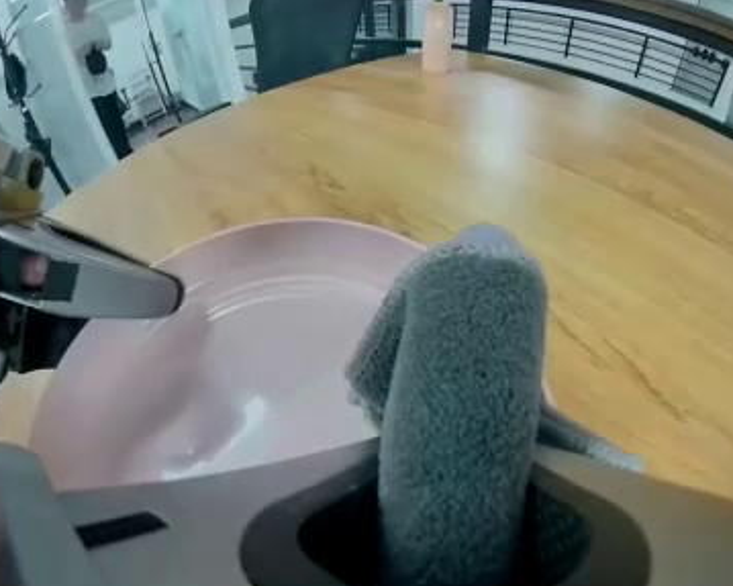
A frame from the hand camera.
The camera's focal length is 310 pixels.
Depth to the cloth seen at <460, 360>, please. Answer in mm. Format: JSON
Answer:
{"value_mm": 63}
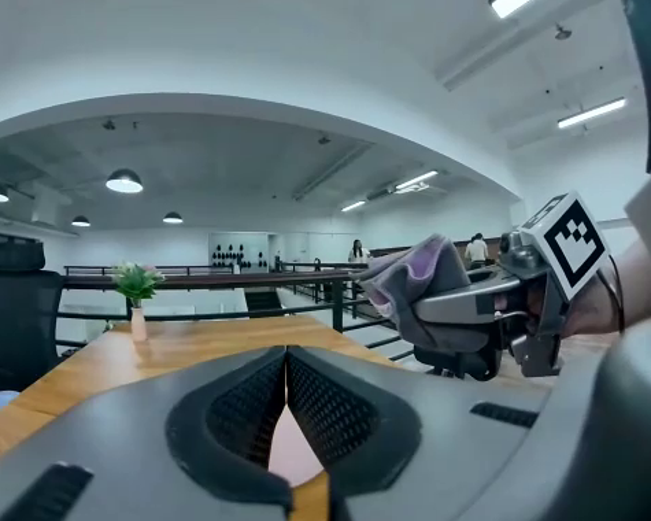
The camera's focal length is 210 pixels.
Depth to the spot at pixel <446, 119>, please. Answer in mm. Format: JSON
Answer:
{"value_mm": 2194}
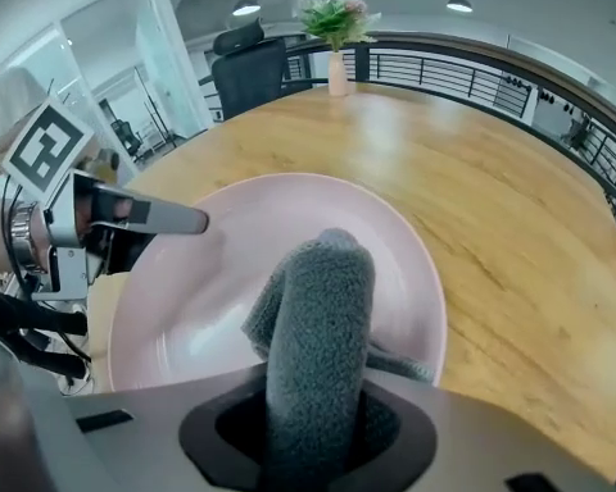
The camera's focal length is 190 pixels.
Depth to the spot at pixel <424, 128>, please. Answer in mm. Format: JSON
Answer:
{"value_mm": 316}
